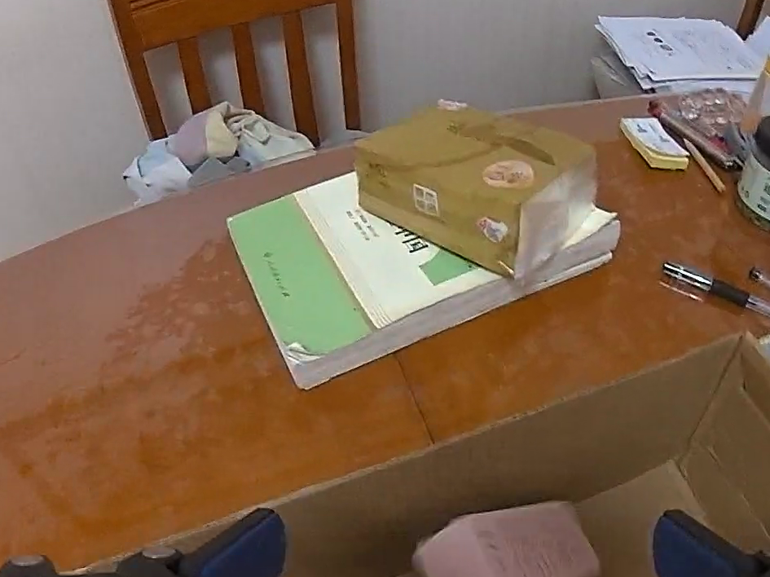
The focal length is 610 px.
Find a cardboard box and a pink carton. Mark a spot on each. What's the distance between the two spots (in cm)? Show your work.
Cardboard box: at (497, 191), depth: about 32.8 cm
Pink carton: at (551, 555), depth: about 24.0 cm
Gap in the image plane: about 17.6 cm
Depth gap = 32.8 - 24.0 = 8.8 cm
Total distance = sqrt(gap in the image plane^2 + depth gap^2) = sqrt(17.6^2 + 8.8^2) = 19.7 cm
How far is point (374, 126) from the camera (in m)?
1.065
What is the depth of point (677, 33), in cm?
93.8
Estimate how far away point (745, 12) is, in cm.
104.7
